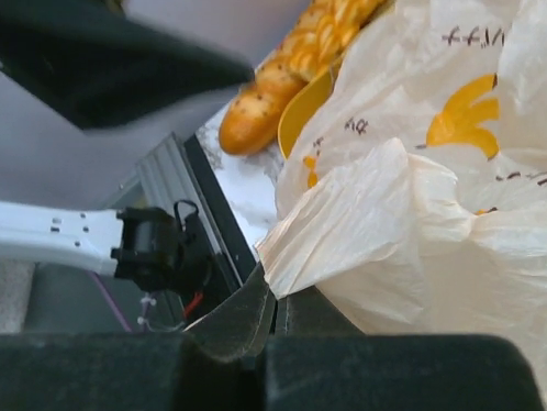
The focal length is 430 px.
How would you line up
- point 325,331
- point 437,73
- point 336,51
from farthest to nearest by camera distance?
point 336,51
point 437,73
point 325,331

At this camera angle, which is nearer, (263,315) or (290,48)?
(263,315)

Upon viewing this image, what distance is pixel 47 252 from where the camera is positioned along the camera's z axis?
45.7cm

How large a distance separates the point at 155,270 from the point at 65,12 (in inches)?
14.80

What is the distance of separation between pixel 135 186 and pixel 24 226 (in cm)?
33.9

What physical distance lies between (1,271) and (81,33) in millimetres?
755

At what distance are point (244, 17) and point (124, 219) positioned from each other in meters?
0.380

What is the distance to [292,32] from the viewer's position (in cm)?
64.7

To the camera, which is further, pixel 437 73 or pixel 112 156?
pixel 112 156

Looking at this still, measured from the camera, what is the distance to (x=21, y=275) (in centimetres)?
80.7

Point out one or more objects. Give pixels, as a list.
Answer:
- bag (388, 234)

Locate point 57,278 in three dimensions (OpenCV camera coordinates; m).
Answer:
(-0.386, 0.131, 0.795)

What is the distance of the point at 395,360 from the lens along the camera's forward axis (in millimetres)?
32

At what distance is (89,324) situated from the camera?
2.289 feet

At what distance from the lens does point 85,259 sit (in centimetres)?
46.9

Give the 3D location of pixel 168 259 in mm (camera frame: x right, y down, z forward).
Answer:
(-119, 62, 500)

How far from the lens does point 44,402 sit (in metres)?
0.032

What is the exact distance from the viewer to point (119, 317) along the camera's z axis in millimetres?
665
